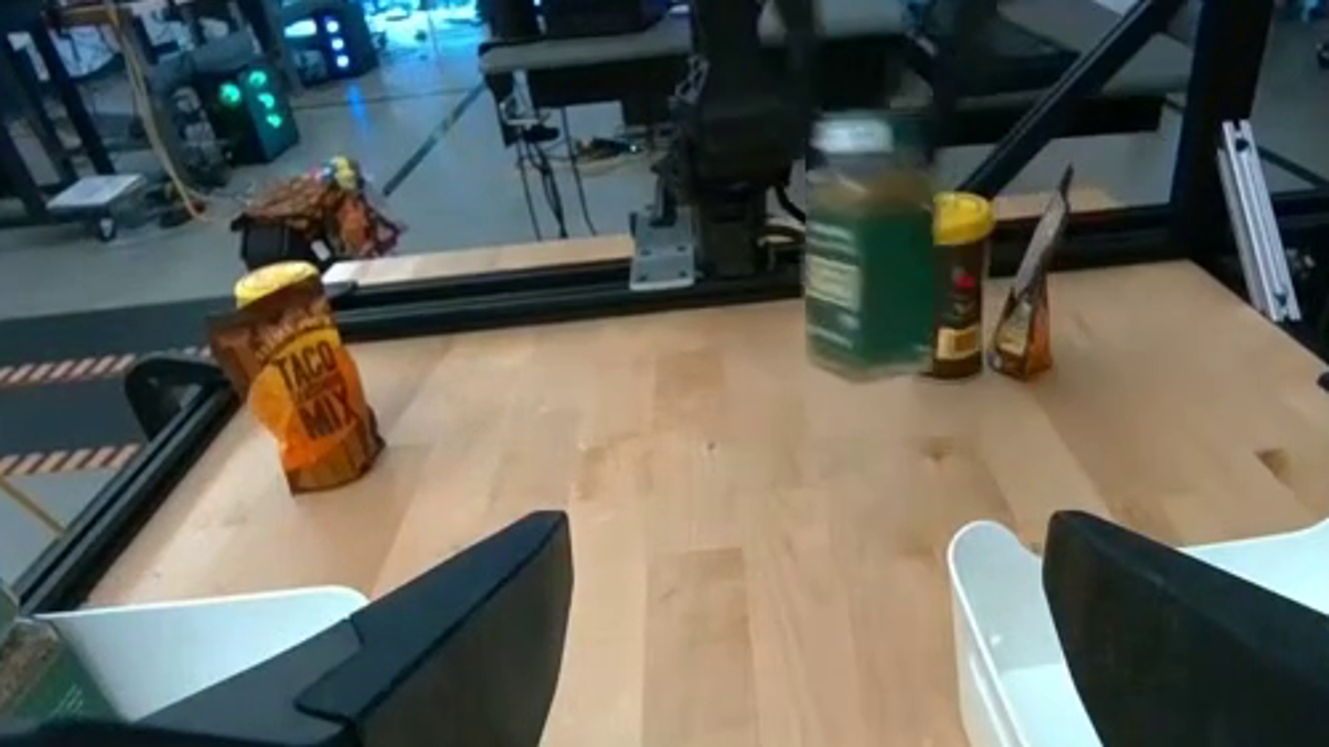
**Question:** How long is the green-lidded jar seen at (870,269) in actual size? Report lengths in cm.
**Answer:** 10.4 cm

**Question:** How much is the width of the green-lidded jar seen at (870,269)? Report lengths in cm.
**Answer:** 5.3 cm

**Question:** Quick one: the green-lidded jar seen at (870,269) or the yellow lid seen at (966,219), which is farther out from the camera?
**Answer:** the yellow lid

